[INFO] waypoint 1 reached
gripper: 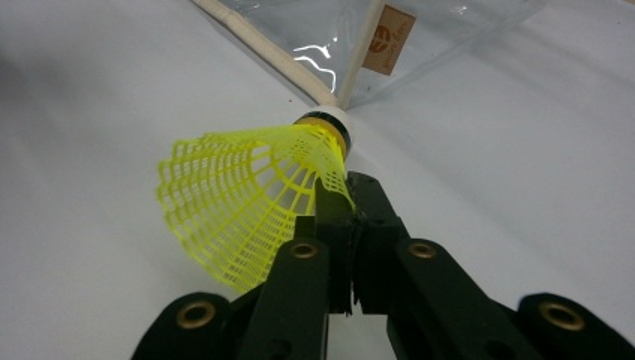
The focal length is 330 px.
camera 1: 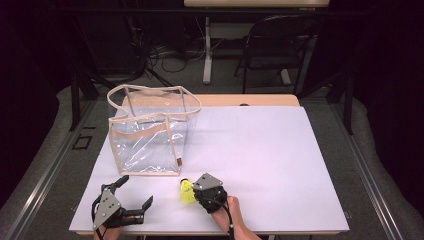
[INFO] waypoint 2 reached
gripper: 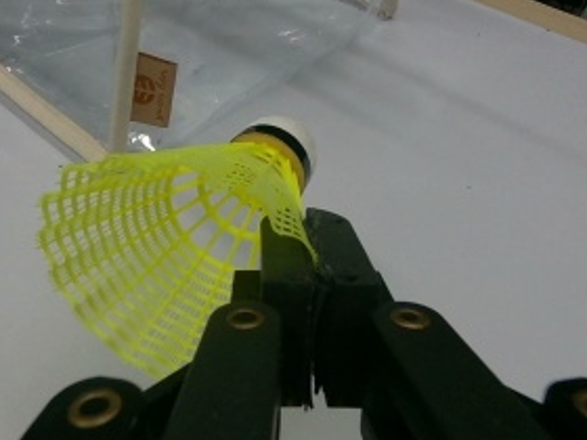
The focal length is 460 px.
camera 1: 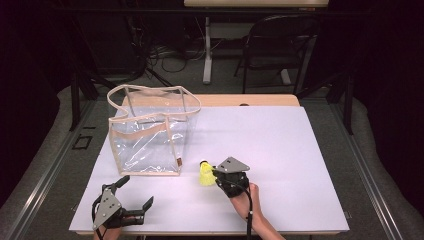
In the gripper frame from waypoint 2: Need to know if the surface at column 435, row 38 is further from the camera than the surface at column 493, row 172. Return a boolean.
True

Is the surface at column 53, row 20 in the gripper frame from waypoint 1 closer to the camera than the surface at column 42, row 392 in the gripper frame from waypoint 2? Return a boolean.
False

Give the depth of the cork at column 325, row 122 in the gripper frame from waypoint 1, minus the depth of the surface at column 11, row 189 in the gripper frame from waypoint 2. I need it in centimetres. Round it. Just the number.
-9

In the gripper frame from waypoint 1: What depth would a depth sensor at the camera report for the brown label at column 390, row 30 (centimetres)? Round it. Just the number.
16

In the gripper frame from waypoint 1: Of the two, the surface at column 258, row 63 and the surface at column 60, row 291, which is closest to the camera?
surface at column 60, row 291

